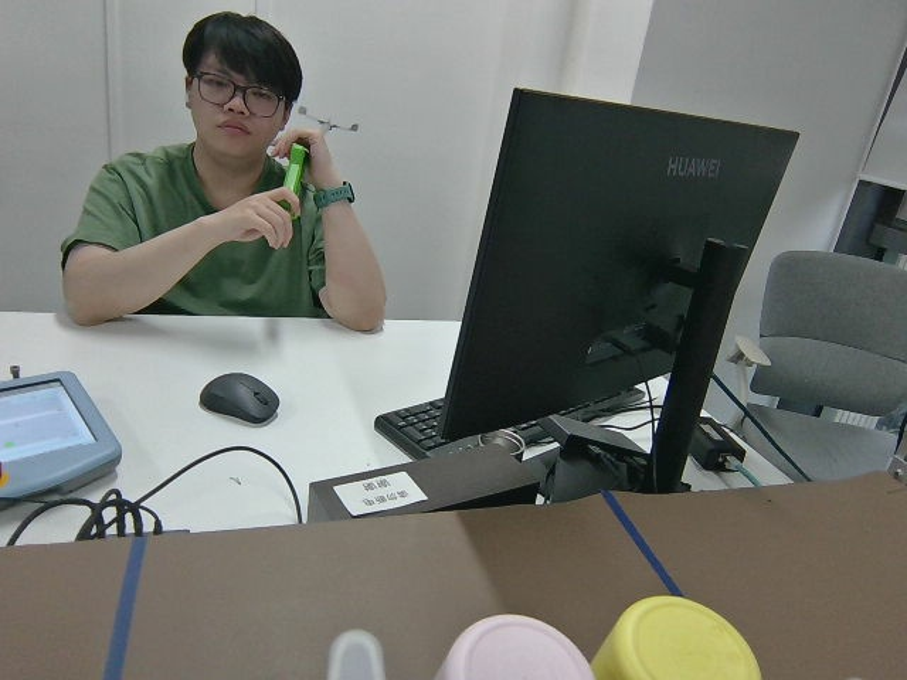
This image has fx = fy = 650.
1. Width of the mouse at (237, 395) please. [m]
0.060
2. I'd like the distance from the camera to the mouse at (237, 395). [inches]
33.4
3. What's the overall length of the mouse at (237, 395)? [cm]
10.0
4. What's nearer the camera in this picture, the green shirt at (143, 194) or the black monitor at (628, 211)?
black monitor
